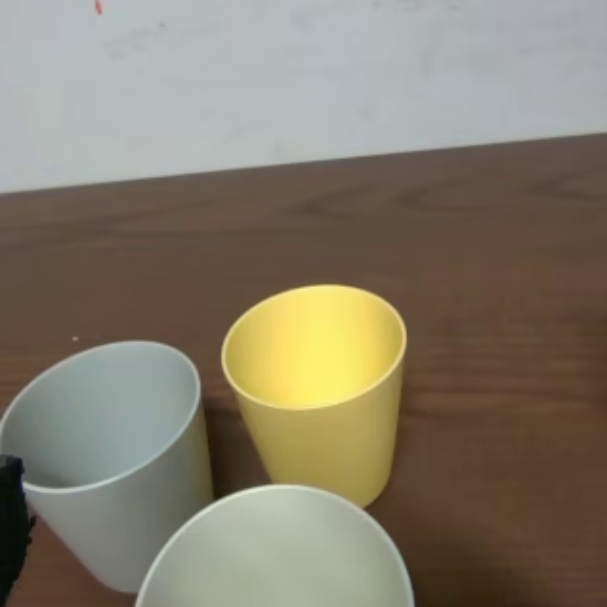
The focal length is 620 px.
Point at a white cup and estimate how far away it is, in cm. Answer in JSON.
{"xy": [104, 434], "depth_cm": 28.1}
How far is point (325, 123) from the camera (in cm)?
58.5
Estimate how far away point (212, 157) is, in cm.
60.9
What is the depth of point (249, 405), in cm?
24.5
